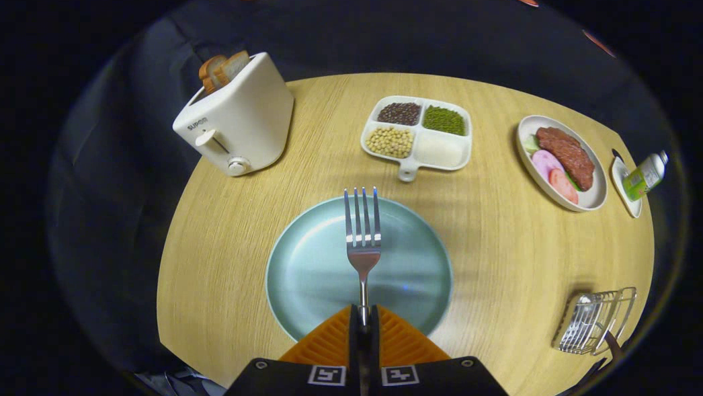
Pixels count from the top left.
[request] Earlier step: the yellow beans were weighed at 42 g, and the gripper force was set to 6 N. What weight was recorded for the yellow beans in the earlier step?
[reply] The yellow beans were weighed at 42 g.
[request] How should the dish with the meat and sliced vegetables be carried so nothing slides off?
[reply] Keep it level, held by the rim
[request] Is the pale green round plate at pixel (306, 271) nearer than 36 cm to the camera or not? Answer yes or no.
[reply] yes
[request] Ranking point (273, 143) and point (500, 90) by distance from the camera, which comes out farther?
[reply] point (500, 90)
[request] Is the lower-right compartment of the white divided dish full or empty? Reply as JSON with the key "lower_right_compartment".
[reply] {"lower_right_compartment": "empty"}
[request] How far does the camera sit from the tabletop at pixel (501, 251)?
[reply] 22 cm
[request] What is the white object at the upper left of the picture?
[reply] A toaster with bread in it
